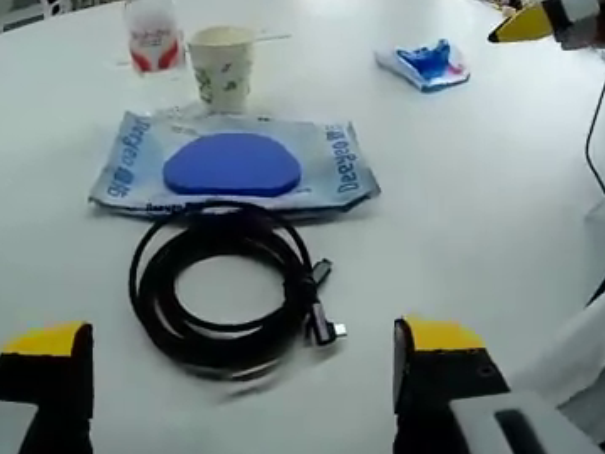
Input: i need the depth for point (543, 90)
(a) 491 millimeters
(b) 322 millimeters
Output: a
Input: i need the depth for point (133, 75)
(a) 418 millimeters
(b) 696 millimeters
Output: a
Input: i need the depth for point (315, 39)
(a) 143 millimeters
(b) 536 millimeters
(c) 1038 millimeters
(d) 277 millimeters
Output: b
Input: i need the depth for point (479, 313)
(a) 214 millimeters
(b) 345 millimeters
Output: a
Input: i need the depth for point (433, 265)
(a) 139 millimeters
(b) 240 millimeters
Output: b
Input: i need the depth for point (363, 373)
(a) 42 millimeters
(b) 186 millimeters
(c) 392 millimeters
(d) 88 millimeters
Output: b
